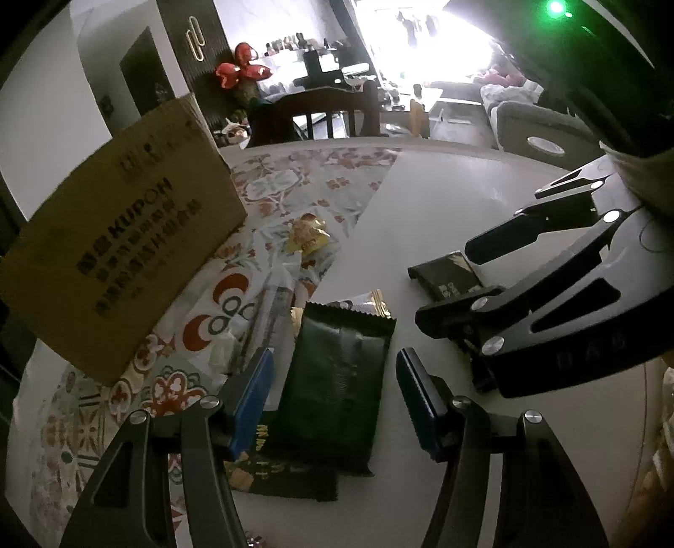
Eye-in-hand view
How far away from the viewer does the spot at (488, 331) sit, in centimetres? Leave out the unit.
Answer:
7.2
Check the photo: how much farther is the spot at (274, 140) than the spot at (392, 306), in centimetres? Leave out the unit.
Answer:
45.1
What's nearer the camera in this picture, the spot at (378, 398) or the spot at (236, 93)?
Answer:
spot at (378, 398)
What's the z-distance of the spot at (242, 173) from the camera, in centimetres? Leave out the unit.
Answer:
36.8
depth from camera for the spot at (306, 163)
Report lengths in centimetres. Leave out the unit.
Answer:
32.8
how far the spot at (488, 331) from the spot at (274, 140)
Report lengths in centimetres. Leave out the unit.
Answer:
70.7
